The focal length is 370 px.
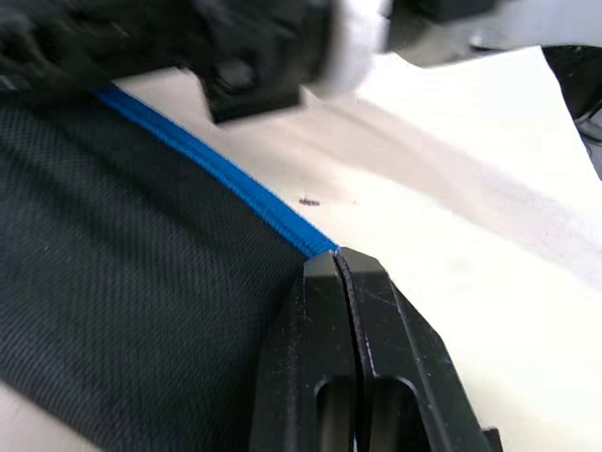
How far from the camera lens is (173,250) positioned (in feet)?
0.274

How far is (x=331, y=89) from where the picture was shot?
9.8cm

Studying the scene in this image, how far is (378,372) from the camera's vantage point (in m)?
0.057

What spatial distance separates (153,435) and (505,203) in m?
0.174

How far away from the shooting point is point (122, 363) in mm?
69

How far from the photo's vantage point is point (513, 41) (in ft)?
0.359

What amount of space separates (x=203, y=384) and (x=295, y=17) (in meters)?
0.079

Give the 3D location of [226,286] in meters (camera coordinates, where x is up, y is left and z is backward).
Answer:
(-0.014, 0.017, -0.084)

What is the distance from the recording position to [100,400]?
0.217ft

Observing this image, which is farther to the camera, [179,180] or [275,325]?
[179,180]

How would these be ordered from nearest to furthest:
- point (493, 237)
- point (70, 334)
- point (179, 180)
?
1. point (70, 334)
2. point (179, 180)
3. point (493, 237)

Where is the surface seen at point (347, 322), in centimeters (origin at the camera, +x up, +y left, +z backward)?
(-1.7, -0.8, -6.4)

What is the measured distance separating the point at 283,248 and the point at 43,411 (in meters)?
0.060

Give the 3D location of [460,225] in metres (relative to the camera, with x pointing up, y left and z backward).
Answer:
(0.000, -0.067, -0.154)

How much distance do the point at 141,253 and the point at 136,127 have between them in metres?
0.039

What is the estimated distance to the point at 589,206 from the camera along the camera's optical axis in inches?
7.99

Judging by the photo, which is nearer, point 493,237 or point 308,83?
point 308,83

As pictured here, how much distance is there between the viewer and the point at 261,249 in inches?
3.69

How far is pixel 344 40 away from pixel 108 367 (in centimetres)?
8.6

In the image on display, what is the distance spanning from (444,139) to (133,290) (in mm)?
169

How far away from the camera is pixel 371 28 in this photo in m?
0.087

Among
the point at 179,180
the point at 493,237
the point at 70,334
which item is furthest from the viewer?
the point at 493,237

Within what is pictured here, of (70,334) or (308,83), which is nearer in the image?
(70,334)
